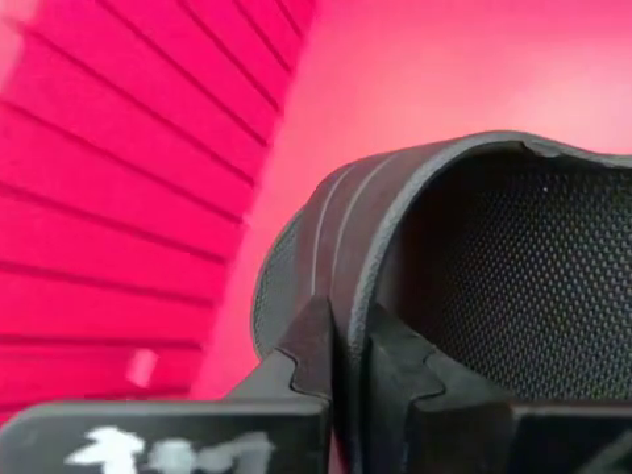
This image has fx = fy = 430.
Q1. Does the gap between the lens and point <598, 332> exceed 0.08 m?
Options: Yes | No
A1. Yes

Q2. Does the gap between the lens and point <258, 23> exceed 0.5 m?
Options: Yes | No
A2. No

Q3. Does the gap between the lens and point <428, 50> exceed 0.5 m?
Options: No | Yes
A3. No

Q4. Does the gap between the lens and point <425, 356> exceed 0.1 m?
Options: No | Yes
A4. No

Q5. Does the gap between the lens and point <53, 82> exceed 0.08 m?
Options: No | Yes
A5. Yes

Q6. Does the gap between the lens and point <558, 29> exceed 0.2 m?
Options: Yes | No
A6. Yes

